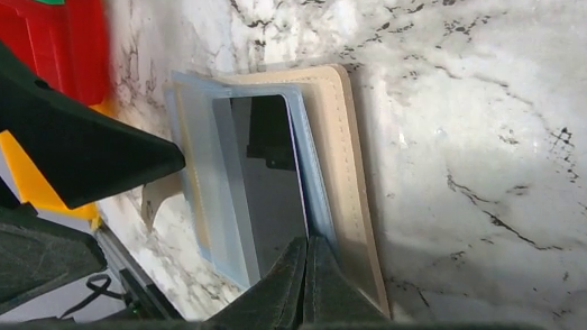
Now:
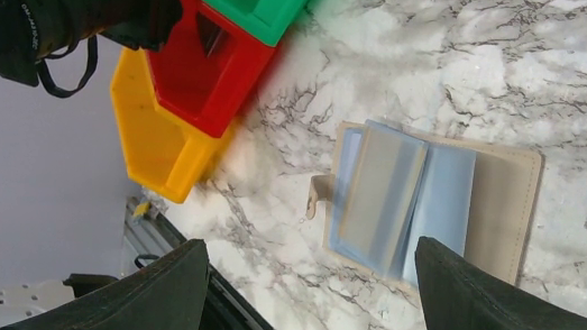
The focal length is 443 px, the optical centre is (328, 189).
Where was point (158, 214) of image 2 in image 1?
[105, 225]
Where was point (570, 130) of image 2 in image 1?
[382, 2]
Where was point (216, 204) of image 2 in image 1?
[129, 210]
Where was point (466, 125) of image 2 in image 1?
[262, 43]
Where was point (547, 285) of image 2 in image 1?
[424, 294]
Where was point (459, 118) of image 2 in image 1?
[253, 34]
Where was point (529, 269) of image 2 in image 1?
[396, 270]
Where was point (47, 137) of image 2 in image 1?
out of view
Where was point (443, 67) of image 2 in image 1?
out of view
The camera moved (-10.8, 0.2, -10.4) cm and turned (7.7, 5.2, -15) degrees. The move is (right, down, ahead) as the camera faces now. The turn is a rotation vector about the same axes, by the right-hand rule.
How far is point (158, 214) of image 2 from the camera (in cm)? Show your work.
Match in image 1: (105, 225)
Lens distortion: small
Corrected for the turn = (105, 225) rotated by (-7.7, -5.2, 15) degrees = (40, 220)
Parallax in x = 40 - 158 = -118 px
Pixels from centre = 40 - 328 = -288 px
Depth = (focal length * move right - pixels from centre * move ahead) / parallax = (443 * (-10.8) - (-288) * (-10.4)) / (-118) = (-4784.4 - 2995.2) / (-118) = -7779.6 / (-118) = 65.9 cm
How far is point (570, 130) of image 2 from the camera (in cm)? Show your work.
Match in image 1: (382, 2)
Lens distortion: small
Corrected for the turn = (382, 2) rotated by (-7.7, -5.2, 15) degrees = (377, 84)
Parallax in x = 377 - 570 = -193 px
Pixels from centre = 377 - 328 = 49 px
Depth = (focal length * move right - pixels from centre * move ahead) / parallax = (443 * (-10.8) - 49 * (-10.4)) / (-193) = (-4784.4 - (-509.6)) / (-193) = -4274.8 / (-193) = 22.1 cm
